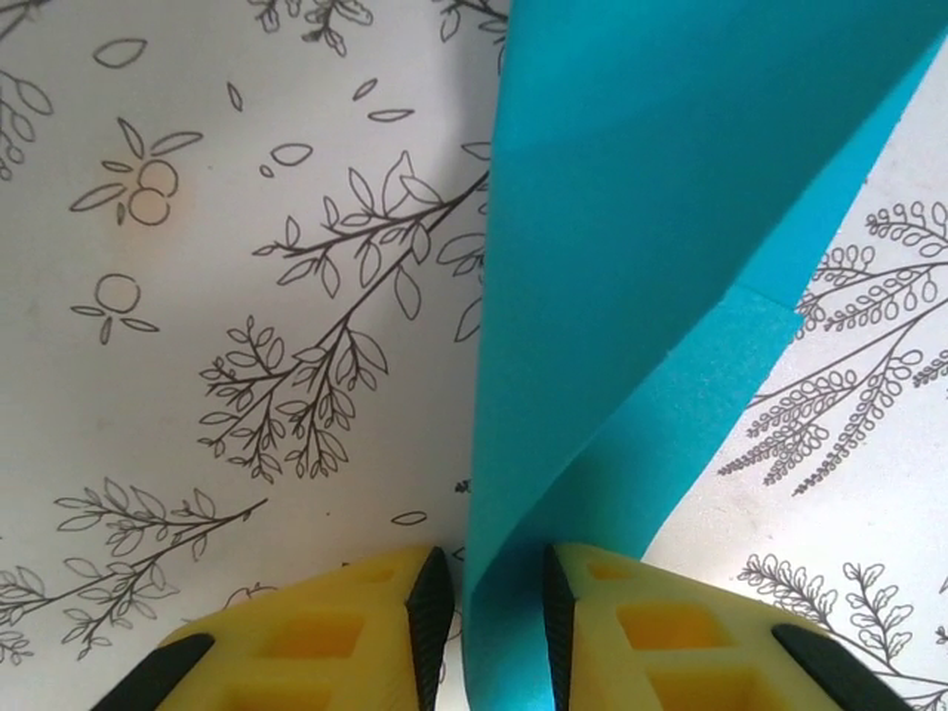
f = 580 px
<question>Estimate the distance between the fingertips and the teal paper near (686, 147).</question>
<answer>About 69mm</answer>
